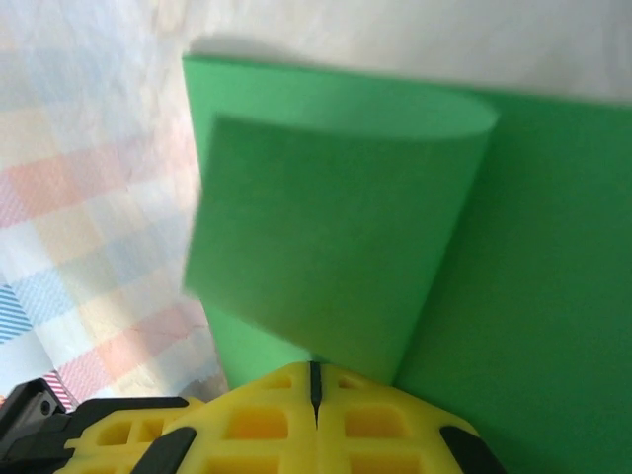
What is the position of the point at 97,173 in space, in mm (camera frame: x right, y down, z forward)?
(-79, -24, 142)

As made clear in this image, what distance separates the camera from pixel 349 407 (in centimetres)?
7.0

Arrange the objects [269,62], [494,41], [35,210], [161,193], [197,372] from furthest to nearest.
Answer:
[35,210], [197,372], [161,193], [269,62], [494,41]

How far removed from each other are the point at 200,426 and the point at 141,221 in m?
0.09

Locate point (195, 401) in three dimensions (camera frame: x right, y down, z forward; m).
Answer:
(-0.045, 0.063, 0.150)

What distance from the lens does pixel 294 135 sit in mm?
65

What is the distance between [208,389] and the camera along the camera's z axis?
0.514 ft

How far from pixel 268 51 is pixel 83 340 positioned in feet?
1.10

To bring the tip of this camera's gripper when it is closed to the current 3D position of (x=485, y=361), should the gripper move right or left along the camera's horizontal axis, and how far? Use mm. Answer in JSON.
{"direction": "right", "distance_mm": 26}

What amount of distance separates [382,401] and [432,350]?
0.01 metres

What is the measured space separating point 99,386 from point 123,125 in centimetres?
34.7

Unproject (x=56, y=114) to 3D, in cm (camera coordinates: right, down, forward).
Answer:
(-9.7, -4.7, 14.6)

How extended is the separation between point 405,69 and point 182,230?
8.3 cm

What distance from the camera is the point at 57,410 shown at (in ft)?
0.56

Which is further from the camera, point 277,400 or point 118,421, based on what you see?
point 118,421

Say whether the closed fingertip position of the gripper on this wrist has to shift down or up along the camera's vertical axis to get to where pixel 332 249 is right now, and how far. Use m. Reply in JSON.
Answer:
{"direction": "up", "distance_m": 0.033}

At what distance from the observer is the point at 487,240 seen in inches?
2.06

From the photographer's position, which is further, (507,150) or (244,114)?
(244,114)

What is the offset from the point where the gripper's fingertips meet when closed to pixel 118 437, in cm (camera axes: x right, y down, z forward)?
(-6.9, 3.4, 4.1)

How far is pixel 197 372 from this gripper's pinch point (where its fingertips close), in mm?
83

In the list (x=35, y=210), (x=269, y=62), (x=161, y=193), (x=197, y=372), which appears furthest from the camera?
(x=35, y=210)

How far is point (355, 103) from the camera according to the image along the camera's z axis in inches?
2.22

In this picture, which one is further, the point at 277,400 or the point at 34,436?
the point at 34,436

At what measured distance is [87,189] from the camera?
15.7cm

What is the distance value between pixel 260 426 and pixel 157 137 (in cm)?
7.5

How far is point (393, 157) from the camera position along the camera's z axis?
55 mm

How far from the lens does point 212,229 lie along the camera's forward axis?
0.09 m
